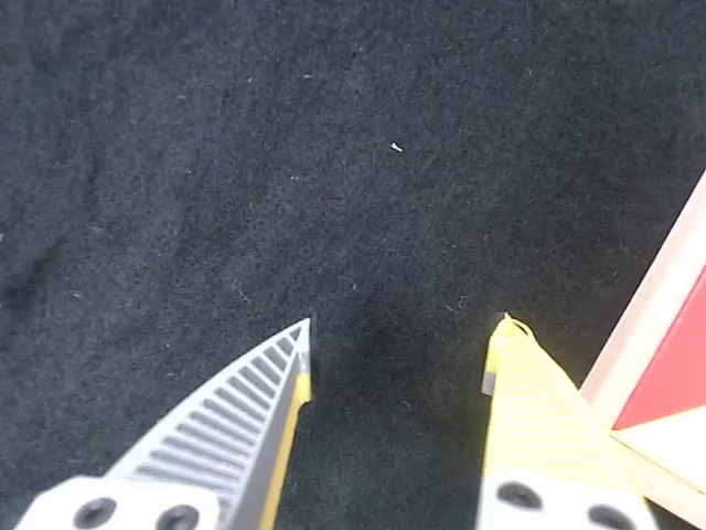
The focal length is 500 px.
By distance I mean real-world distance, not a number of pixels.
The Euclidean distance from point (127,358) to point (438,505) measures 4 inches.
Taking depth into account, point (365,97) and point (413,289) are 2 inches apart.
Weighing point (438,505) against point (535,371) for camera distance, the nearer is point (535,371).
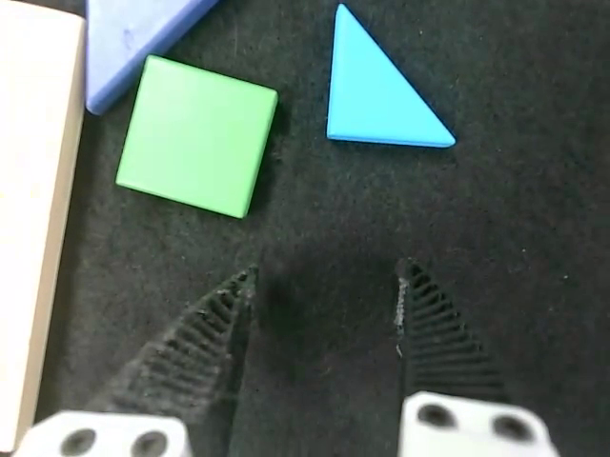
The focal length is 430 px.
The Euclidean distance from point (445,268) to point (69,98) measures 5 inches.
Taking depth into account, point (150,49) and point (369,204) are 3 inches apart.
